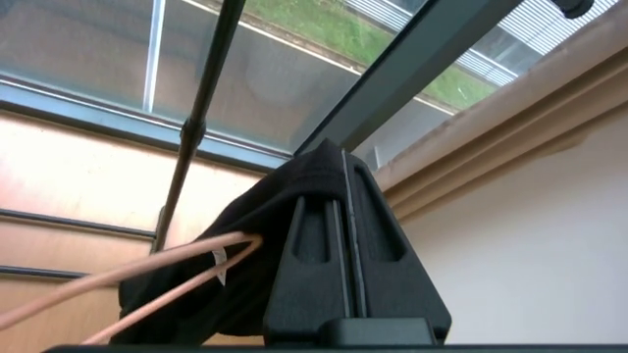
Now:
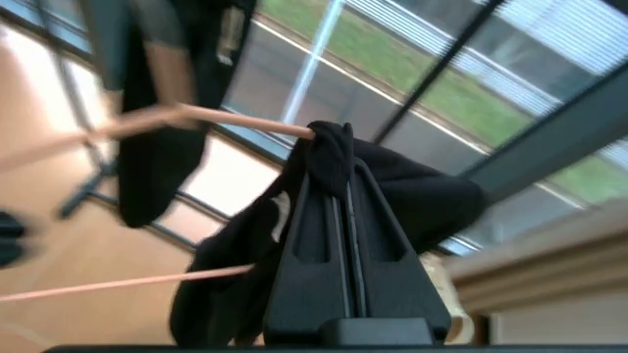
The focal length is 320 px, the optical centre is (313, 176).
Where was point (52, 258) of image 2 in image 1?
out of view
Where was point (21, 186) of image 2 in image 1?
out of view
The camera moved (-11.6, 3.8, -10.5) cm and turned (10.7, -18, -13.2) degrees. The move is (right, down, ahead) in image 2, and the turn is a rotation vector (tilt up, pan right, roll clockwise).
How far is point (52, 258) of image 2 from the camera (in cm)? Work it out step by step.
In image 1: out of view, so can't triangulate
Depth ≈ 94.3 cm
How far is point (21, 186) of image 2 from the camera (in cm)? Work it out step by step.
In image 1: out of view, so can't triangulate
Depth ≈ 99.2 cm
